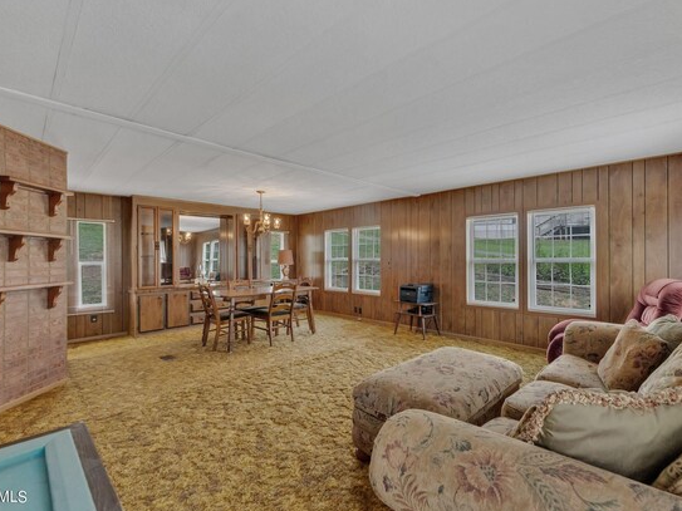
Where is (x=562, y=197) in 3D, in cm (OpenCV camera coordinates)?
(282, -73, 428)

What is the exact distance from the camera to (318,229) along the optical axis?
7986 mm

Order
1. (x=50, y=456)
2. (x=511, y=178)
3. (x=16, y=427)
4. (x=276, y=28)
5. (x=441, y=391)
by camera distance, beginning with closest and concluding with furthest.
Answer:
(x=50, y=456) → (x=276, y=28) → (x=441, y=391) → (x=16, y=427) → (x=511, y=178)

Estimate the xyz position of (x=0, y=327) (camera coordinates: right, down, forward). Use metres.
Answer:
(-2.82, 0.59, 3.12)

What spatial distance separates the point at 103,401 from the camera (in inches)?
128

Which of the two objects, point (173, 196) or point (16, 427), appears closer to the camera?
point (16, 427)

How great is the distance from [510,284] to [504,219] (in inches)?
37.2

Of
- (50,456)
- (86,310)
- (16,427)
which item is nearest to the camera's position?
(50,456)

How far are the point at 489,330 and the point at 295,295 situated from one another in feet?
9.51

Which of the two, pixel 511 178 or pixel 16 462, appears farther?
pixel 511 178

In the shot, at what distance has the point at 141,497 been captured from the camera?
76.2 inches

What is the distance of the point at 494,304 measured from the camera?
503cm

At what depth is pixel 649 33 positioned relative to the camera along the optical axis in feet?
5.23

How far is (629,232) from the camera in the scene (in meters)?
3.79

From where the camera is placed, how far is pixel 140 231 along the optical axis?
6.14 m

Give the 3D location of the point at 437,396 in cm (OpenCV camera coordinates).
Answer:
(55, 80, 196)

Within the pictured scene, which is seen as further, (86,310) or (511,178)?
(86,310)

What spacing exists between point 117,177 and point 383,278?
439 cm

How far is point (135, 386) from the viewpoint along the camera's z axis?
3.61 meters

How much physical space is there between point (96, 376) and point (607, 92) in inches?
207

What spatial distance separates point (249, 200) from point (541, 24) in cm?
560

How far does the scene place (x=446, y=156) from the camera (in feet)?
12.1

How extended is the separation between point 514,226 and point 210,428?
172 inches
